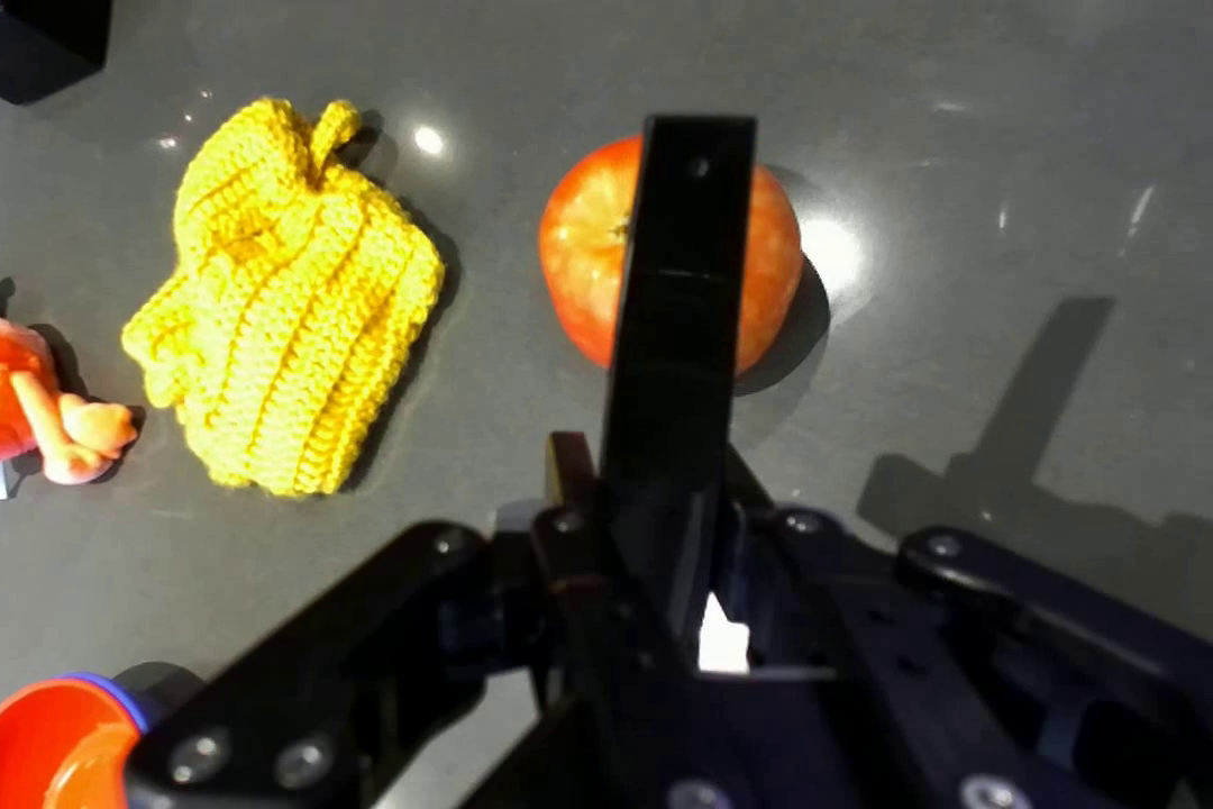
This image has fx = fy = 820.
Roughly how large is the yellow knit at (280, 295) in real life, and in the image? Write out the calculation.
Real span ≈ 16.3 cm
Endpoints: (199, 456), (345, 167)
Apparent span = √((345 - 199)² + (456 - 167)²) = 324 px
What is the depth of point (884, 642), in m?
0.093
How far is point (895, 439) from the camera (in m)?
0.286
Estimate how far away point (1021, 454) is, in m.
0.267
